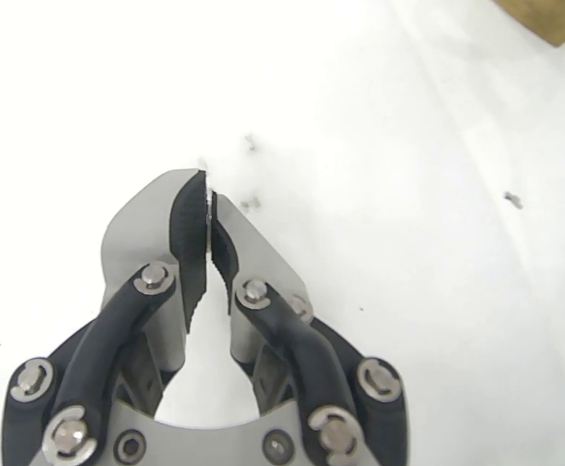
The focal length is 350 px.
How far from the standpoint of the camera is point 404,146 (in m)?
0.15

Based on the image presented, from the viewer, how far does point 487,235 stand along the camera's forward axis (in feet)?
0.48

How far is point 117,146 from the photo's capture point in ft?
0.51

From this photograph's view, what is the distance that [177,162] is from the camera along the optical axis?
154 mm

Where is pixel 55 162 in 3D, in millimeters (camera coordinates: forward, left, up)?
(159, 116, 35)

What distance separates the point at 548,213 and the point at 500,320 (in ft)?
0.14

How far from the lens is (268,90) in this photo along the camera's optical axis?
0.495 feet

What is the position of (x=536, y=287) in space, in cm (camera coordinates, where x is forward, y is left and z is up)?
(14.4, -9.3, -2.0)

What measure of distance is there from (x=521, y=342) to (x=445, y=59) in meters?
0.11

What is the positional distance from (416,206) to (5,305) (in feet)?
0.66

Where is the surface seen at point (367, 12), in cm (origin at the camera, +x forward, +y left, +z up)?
(14.9, -3.7, 9.4)

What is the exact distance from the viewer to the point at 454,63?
0.15 m

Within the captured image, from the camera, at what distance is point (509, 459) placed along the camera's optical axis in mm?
143

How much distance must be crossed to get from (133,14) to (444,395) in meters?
0.22

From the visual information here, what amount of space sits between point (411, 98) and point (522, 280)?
80 millimetres

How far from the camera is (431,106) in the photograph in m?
0.15

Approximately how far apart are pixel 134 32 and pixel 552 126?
18.6 centimetres

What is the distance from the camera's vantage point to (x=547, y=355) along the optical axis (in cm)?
14.3
